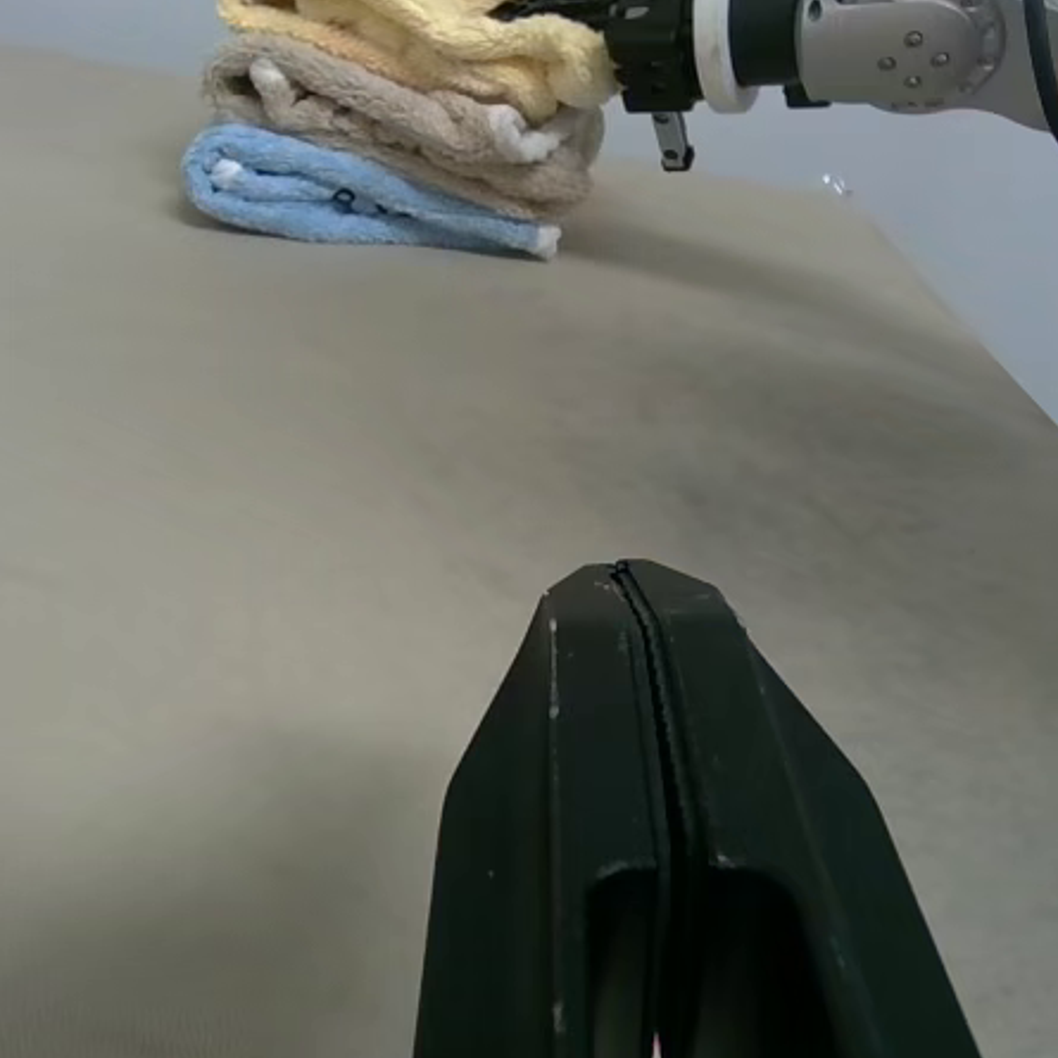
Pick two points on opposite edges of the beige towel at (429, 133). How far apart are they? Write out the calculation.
Real size ~ 16.1 cm
Endpoints: (205, 81), (587, 170)
Size in pixels = sqrt((587 - 205)**2 + (170 - 81)**2) = 392 px
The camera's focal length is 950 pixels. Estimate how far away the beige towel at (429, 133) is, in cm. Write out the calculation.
Distance = focal length * real size / size in pixels = 950 * 16.1 / 392 = 39.0 cm
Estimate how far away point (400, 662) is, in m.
0.191
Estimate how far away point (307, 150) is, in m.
0.385
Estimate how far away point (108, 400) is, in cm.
26.0
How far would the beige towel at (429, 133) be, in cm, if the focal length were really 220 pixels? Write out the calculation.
Distance = focal length * real size / size in pixels = 220 * 16.1 / 392 = 9.0 cm
